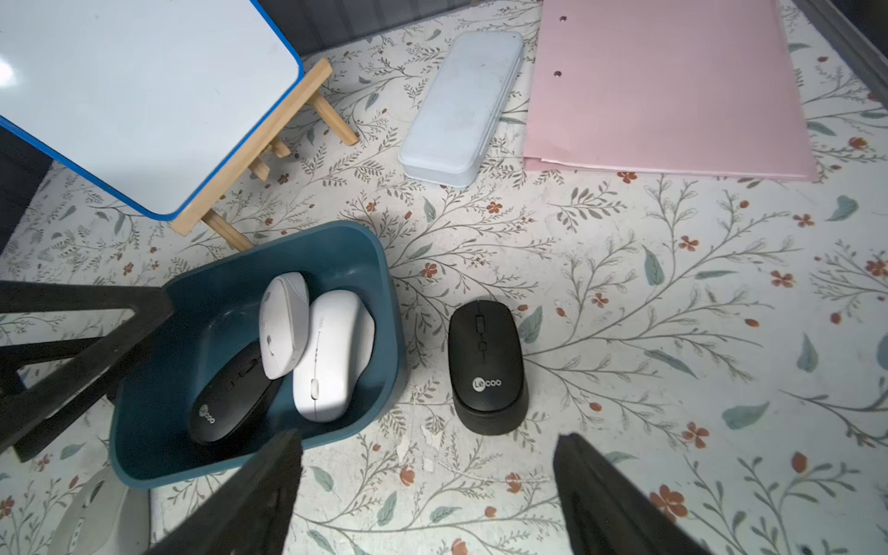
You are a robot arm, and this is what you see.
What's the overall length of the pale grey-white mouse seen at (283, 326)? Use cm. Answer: 8.6 cm
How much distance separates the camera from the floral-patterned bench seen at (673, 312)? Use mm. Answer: 248 mm
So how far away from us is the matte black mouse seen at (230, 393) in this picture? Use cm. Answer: 27.8 cm
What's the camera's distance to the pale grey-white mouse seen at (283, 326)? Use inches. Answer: 10.4 in
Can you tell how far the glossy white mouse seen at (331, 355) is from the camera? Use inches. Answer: 10.5 in
